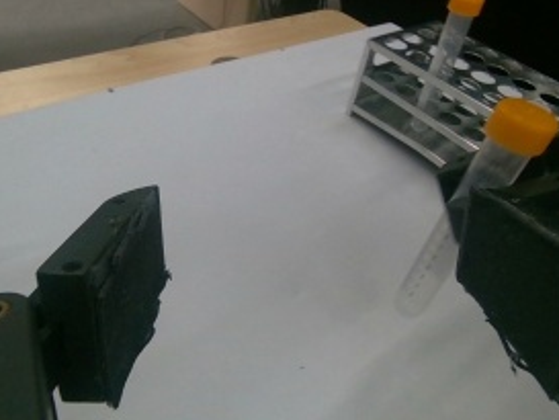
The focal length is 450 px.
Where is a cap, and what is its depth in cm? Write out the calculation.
Location: (523, 126)
Edges: (493, 113), (550, 141)
Span in the image = √((550 − 493)² + (141 − 113)²) = 64 px
True span ≈ 2.0 cm
Depth = focal length × true span ÷ span in the image = 450 × 2.0 ÷ 64 = 14.1 cm
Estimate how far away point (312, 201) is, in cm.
32.3
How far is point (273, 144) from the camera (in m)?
0.36
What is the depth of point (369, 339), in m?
0.25
